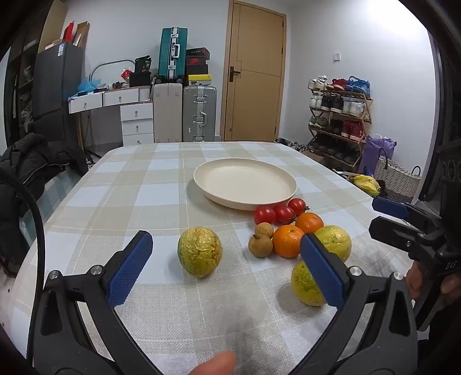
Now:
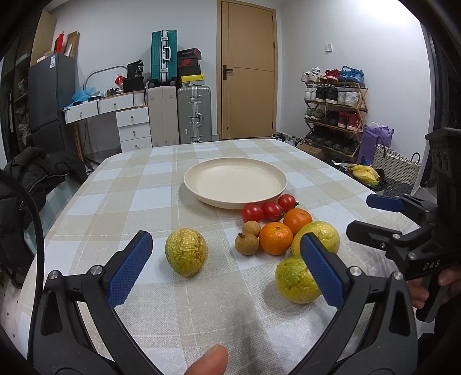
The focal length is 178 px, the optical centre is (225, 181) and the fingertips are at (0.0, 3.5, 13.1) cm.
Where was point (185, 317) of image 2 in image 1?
[198, 320]
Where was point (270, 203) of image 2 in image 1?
[281, 206]
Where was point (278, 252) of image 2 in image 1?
[291, 255]
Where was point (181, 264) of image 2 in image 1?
[196, 264]
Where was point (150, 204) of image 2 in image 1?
[154, 199]
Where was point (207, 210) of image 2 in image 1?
[216, 210]
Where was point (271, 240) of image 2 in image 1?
[286, 242]
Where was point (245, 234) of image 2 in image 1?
[259, 236]
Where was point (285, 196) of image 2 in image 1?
[296, 200]
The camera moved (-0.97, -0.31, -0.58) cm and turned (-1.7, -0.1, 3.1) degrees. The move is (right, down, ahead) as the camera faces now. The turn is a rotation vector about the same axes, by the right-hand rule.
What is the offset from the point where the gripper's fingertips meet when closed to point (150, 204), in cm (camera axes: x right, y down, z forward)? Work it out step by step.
Match in image 1: (154, 199)
Lens distortion: small
Corrected for the turn = (154, 199) rotated by (1.7, 0.1, -3.1) degrees = (155, 197)
Parallax in y = 197 − 204 = -7 px, too small to triangulate
Estimated depth ≈ 34.3 cm
Right of the camera ≈ -15.6 cm
Down from the camera ≈ 4.7 cm
From the fingertips = (right, down, depth) − fingertips = (-15.6, 4.7, 34.3) − (0.0, 3.5, 13.1) = (-15.6, 1.2, 21.2) cm
Would the fingertips close on that exact spot? no
